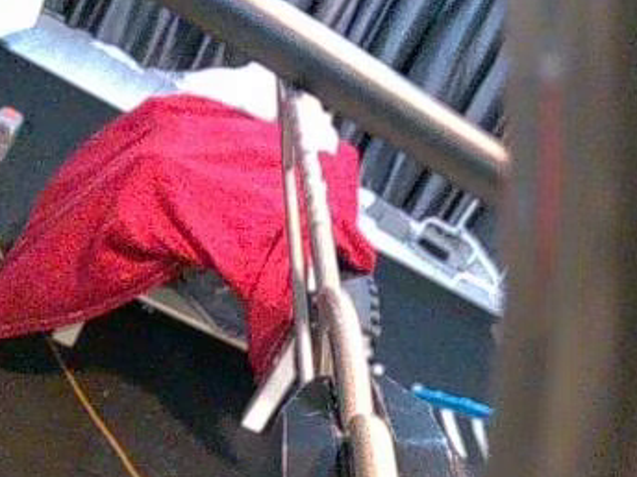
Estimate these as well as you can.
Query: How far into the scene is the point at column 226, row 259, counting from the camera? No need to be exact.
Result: 131 centimeters.
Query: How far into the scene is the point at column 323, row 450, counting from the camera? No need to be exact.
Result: 8 centimeters.
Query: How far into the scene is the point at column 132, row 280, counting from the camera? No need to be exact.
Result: 128 centimeters.
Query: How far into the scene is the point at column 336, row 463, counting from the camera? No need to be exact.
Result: 7 centimeters.
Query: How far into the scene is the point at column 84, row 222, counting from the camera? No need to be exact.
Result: 133 centimeters.
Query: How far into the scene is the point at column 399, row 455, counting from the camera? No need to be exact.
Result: 8 centimeters.
